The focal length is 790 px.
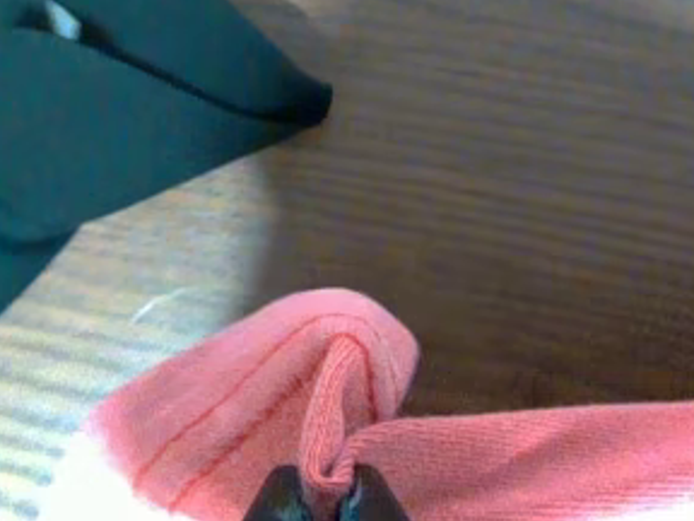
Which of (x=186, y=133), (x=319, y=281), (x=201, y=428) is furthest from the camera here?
(x=319, y=281)

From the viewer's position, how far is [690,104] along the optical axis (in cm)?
25.5

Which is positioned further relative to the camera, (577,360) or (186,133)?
(577,360)

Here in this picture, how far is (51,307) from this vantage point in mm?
261

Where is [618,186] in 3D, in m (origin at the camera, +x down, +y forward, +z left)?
(-0.024, 0.257, -0.088)

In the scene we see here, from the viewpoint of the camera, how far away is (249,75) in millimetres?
235

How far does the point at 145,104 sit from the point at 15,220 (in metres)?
0.058

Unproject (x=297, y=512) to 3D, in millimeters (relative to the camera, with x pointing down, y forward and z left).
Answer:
(25, 79, 5)

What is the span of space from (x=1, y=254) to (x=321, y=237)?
4.10 inches

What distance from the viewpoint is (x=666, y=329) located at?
0.851ft

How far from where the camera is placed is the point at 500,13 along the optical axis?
9.98 inches

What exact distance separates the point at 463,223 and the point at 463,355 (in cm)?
4.4

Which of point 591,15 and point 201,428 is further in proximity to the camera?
point 591,15

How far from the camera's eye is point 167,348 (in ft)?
0.859

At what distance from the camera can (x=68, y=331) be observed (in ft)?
0.857

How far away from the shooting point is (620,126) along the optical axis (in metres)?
0.255

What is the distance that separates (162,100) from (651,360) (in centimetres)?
17.7

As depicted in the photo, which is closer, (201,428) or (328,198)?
(201,428)

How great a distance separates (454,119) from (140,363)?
0.132m

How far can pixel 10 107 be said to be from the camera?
9.45 inches

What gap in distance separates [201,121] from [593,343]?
14.5 centimetres

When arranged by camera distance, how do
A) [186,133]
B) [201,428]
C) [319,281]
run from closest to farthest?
[201,428] < [186,133] < [319,281]

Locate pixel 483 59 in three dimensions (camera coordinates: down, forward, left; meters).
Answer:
(-0.066, 0.254, -0.044)
